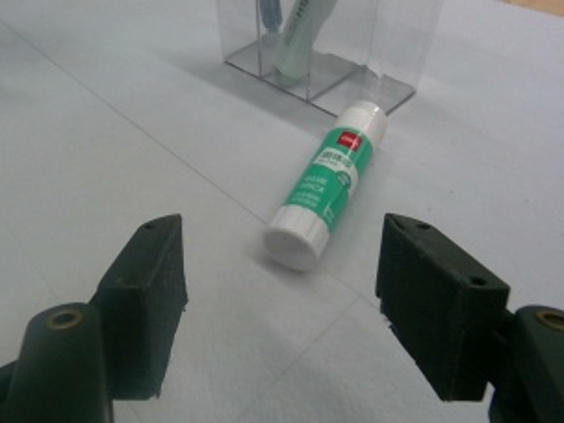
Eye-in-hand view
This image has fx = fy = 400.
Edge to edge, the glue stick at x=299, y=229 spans 24 millimeters.
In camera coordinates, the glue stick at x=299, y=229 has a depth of 157 millimeters.
